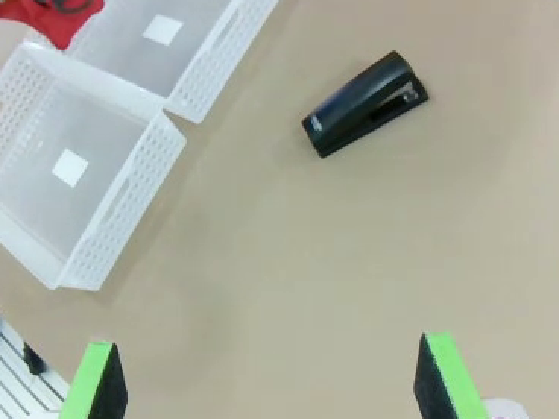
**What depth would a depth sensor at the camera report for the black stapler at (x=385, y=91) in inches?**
18.7 in

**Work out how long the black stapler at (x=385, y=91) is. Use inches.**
4.4 in

